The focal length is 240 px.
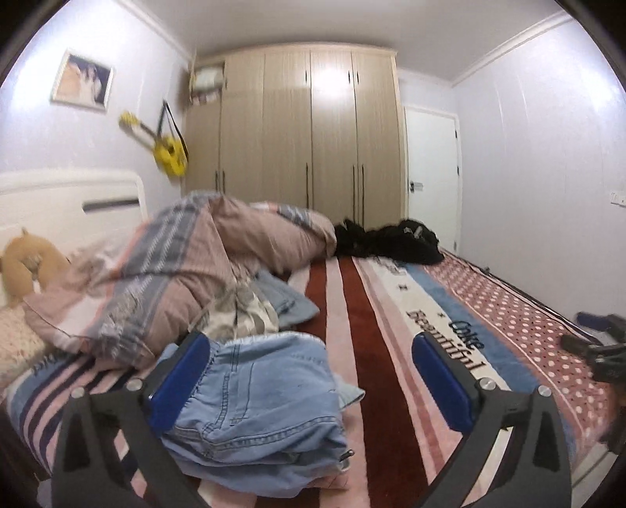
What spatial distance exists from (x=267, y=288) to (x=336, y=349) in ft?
0.861

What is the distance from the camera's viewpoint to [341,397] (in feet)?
0.897

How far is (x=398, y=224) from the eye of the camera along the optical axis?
44.64 inches

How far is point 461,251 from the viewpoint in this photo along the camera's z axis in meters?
2.678

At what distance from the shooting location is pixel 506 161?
1.598 m

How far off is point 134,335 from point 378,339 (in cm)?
53.1

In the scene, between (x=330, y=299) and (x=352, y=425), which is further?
(x=330, y=299)

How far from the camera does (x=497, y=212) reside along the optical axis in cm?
189.4

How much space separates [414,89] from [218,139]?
2383 millimetres

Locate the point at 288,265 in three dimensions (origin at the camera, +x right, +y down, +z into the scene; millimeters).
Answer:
(-95, 11, 989)

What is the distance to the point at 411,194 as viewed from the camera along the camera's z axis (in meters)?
2.574

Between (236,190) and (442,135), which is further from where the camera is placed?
(442,135)

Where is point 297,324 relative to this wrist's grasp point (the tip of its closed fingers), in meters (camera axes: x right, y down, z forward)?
(-0.037, 0.124, 0.475)

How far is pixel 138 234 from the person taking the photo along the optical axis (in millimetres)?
559

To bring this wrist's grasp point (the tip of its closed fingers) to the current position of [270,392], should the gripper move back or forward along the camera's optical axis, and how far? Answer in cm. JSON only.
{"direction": "forward", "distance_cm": 9.7}

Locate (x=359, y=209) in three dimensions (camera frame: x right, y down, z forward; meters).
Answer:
(0.430, -0.484, 2.115)

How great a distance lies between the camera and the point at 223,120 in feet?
6.120

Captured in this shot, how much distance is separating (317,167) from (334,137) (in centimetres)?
32.4

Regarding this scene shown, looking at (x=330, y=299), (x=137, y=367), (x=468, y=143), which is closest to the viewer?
(x=137, y=367)

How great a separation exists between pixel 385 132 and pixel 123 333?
2.314 meters

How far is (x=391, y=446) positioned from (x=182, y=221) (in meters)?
0.678

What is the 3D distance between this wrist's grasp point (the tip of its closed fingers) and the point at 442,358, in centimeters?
7.2

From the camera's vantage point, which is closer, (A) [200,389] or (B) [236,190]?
(A) [200,389]

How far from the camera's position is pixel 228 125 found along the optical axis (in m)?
1.883

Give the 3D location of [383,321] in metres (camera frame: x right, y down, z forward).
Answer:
(0.188, 0.153, 0.601)

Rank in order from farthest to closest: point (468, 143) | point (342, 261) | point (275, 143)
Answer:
point (468, 143) > point (275, 143) > point (342, 261)

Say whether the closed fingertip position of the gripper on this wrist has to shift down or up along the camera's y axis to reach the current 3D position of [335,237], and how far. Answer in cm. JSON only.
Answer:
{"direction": "up", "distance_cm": 16.0}
